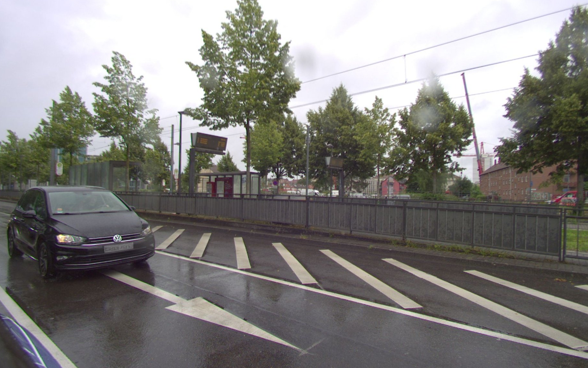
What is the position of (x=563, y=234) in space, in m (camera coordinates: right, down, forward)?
(4.80, 0.87, 5.85)

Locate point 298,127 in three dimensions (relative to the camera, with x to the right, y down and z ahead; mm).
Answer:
(582, -7283, 42252)

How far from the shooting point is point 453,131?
27.6m

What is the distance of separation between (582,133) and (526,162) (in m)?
4.19

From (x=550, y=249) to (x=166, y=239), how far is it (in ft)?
30.4

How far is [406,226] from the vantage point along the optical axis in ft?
25.0

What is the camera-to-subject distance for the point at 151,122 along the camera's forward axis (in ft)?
64.2

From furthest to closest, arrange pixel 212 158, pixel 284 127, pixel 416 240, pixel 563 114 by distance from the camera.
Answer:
pixel 284 127
pixel 212 158
pixel 563 114
pixel 416 240

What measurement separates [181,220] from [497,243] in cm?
1105

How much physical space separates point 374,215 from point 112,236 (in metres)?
5.87

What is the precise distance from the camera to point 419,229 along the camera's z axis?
24.3 ft

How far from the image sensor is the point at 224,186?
30.9 m

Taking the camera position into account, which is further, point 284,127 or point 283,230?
point 284,127

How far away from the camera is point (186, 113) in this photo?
47.0 ft

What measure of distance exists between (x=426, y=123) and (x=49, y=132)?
3010 cm

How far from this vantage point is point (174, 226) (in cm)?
1254

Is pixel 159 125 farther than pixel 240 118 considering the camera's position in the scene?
Yes

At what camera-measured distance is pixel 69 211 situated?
7311 mm

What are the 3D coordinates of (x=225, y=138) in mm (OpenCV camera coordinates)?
(-3161, -2037, 14702)

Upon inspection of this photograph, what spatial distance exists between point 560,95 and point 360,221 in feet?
78.3

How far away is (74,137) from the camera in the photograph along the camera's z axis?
22.7 metres

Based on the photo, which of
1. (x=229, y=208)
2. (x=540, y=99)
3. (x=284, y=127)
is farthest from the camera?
(x=284, y=127)

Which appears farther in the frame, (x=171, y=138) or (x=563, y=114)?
(x=171, y=138)
